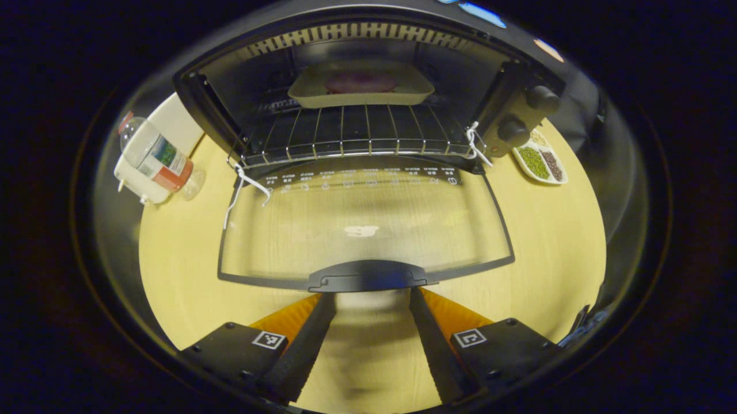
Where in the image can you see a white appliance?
[173, 121]

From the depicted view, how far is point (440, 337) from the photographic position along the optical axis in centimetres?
6.7

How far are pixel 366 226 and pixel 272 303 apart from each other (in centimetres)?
13.2

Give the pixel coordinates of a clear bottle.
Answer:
(155, 155)

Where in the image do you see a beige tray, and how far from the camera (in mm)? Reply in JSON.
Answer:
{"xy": [361, 99], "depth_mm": 159}

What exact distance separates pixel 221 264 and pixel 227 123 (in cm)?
17.6

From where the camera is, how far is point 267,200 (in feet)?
0.59

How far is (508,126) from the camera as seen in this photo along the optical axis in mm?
128

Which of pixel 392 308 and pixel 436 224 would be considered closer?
pixel 392 308

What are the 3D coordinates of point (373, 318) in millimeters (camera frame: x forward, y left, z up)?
(141, -4, -110)

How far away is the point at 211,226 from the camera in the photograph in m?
0.17

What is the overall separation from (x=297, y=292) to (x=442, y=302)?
0.414 feet

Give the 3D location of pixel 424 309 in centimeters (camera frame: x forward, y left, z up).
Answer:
(10.2, -3.7, -7.4)

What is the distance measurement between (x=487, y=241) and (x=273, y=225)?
227mm

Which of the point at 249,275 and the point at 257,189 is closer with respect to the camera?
the point at 249,275

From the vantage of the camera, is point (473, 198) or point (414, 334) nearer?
point (414, 334)

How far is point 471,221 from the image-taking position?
0.17 metres

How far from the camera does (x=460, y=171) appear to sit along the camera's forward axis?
197 millimetres

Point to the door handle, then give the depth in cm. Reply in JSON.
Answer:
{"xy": [367, 277], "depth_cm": 11.0}

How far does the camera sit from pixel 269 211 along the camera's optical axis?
178 millimetres

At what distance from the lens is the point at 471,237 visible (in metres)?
0.17

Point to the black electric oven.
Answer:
(518, 109)
